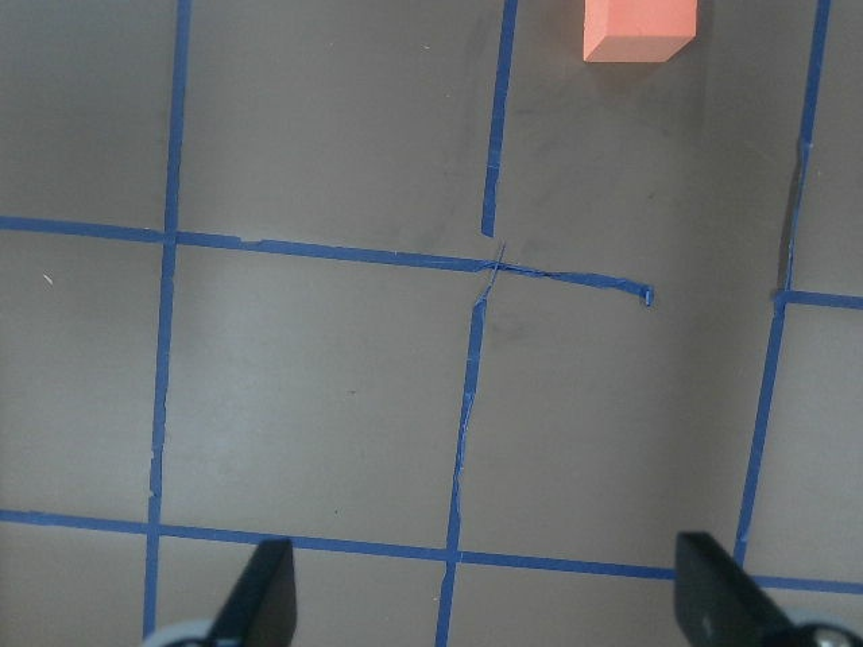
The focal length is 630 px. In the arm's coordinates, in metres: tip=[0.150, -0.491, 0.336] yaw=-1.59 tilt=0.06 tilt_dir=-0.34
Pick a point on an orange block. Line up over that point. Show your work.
Orange block: at (625, 30)
Going straight down, the gripper lands at: (445, 378)
Error right in the image ≈ 0.121 m
Error up in the image ≈ 0.239 m
Image right, in the arm's axes = (cos(yaw), sin(yaw)) = (cos(-1.59), sin(-1.59)) = (-0.019, -1.000)
Image up, in the arm's axes = (-sin(yaw), cos(yaw)) = (1.000, -0.019)
Move = error right × image right + error up × image up = 0.121 × (-0.019, -1.000) + 0.239 × (1.000, -0.019) = (0.237, -0.126) m
New position = tip + move = (0.150, -0.491) + (0.237, -0.126) = (0.387, -0.617) m
Length of the move = √(0.237² + (-0.126)²) = 0.268 m
Already lined up (within 0.02 m)? 0.268 ≥ 0.02, so no
